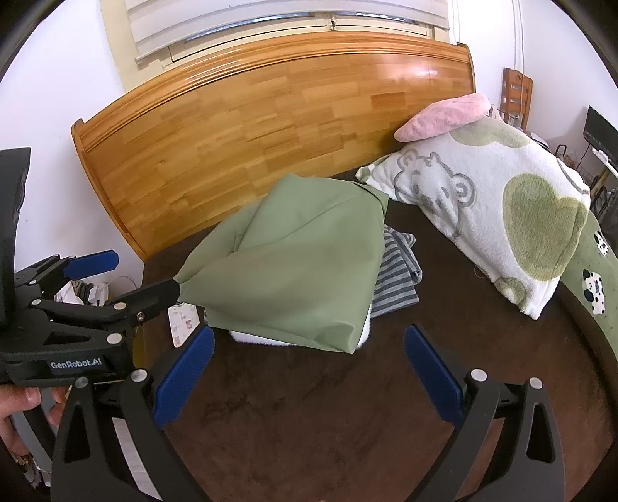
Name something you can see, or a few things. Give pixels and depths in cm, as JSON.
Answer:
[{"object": "green garment", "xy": [293, 278], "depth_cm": 28.6}, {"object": "grey striped garment", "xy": [398, 278], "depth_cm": 43.2}]

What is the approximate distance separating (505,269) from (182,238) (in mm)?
842

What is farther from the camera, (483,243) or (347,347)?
(483,243)

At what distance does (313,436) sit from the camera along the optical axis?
315 mm

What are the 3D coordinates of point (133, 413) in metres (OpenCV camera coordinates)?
(-0.053, 0.047, 0.045)

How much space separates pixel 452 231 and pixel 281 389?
1.697ft

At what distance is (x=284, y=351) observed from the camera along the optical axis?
419 mm

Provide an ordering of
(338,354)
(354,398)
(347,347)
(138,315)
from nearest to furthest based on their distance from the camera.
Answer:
(138,315), (347,347), (354,398), (338,354)

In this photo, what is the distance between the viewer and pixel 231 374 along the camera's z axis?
0.397 m

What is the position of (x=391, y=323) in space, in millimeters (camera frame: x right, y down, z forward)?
(160, 127, 426)

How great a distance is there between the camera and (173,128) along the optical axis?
0.456m

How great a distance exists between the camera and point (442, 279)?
46.4cm

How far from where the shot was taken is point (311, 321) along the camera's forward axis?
10.52 inches

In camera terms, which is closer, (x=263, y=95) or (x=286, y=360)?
(x=286, y=360)

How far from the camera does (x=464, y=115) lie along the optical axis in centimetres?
42.1

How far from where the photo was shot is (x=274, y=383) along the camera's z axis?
0.383 metres

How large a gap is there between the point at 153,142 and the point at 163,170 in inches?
3.32

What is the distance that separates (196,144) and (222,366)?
1.710ft
